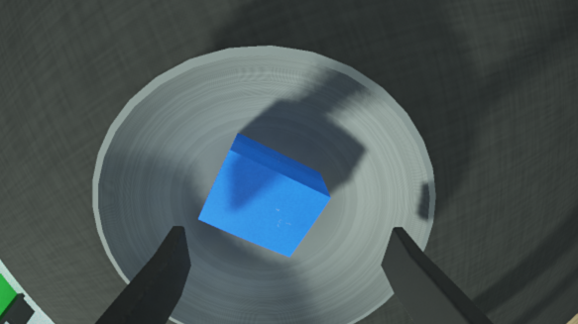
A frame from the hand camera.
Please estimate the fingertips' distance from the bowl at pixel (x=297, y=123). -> Roughly 0.05m.
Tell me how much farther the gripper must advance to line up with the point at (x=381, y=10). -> Roughly 0.05m.
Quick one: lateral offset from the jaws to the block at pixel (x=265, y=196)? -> Left: 0.01m.
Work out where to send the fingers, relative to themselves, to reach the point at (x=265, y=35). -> Left: 0.01m / up: 0.08m / forward: 0.05m.
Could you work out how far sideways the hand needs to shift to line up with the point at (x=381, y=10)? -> Right: 0.04m.
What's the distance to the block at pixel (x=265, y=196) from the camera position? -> Roughly 0.11m.
